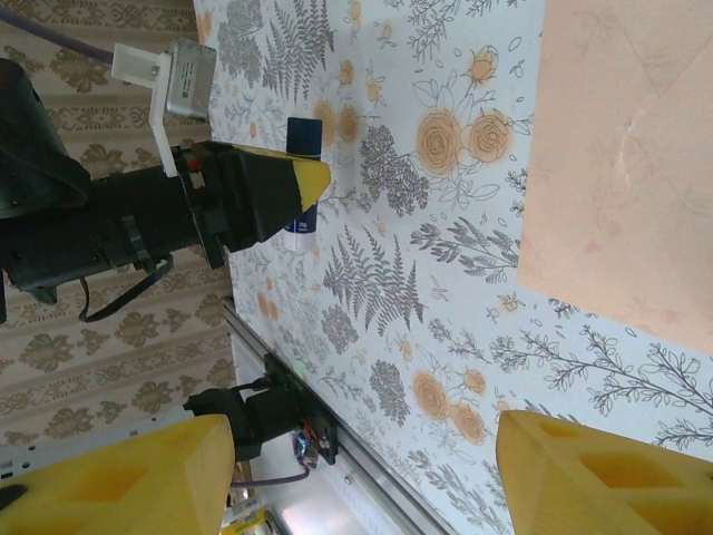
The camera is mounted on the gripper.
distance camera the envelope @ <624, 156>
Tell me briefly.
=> Somewhere near 18.7 centimeters.
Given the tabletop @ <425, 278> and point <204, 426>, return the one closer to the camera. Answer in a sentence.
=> The nearer one is point <204, 426>.
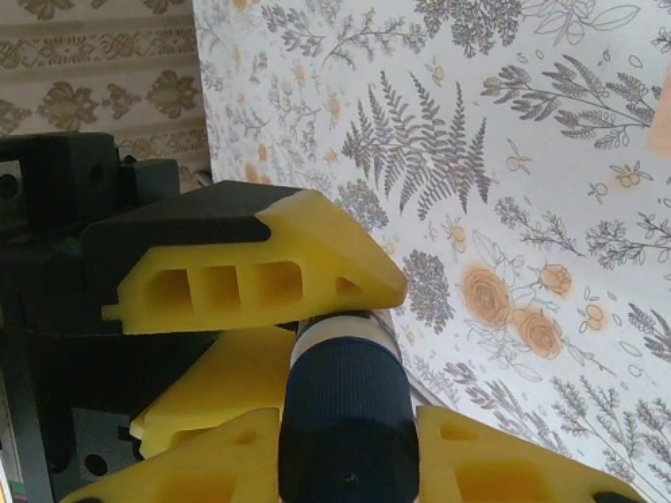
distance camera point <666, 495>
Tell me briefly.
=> Somewhere near 25.9 centimeters.
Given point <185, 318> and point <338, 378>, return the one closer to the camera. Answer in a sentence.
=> The nearer one is point <338, 378>.
